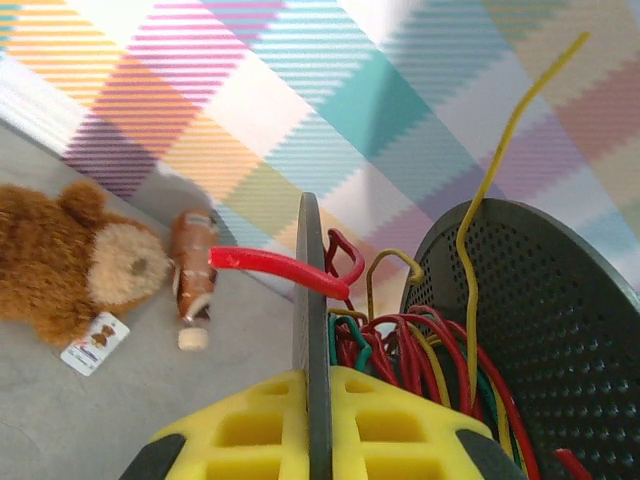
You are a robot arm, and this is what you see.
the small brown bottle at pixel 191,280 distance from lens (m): 0.45
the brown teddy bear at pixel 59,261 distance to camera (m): 0.32
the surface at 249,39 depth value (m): 0.37
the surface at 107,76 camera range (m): 0.40
